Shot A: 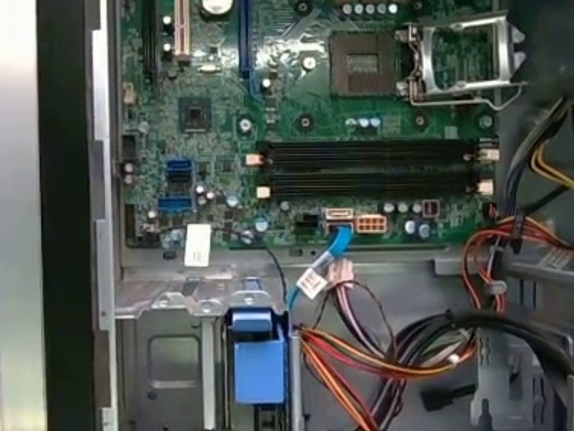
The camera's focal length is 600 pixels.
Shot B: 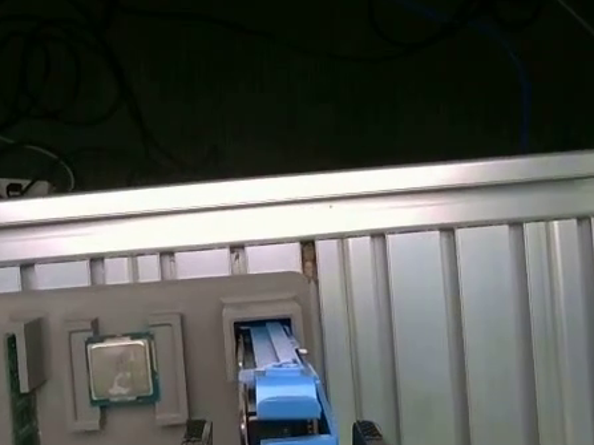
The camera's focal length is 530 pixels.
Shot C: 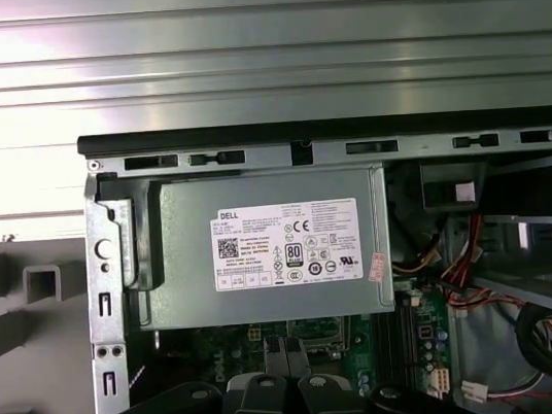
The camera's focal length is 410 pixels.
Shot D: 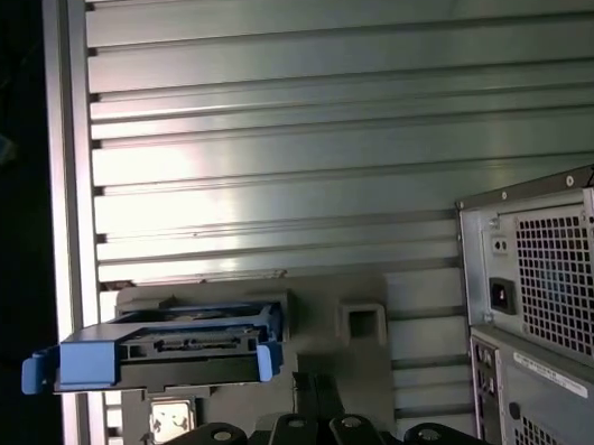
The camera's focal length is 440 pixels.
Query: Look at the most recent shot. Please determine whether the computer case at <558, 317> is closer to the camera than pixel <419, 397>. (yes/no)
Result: Yes.
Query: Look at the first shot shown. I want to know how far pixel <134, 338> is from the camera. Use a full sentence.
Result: From the lens, pixel <134, 338> is about 39.9 centimetres away.
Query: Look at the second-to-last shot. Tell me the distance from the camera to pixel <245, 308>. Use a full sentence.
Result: By my estimate, pixel <245, 308> is 21.3 centimetres from the camera.
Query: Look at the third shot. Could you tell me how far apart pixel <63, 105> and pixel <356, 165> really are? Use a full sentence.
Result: Pixel <356, 165> lies at a distance from pixel <63, 105> of about 29.1 centimetres.
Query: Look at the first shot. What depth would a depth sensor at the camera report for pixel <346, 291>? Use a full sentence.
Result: The range from the camera to pixel <346, 291> is 39.1 centimetres.
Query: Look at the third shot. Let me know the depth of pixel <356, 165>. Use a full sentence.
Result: Pixel <356, 165> sits 21.4 centimetres from the camera.
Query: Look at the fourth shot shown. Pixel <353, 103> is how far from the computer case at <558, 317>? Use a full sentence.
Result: In the real scene, the computer case at <558, 317> and pixel <353, 103> are separated by 21.9 centimetres, point to point.
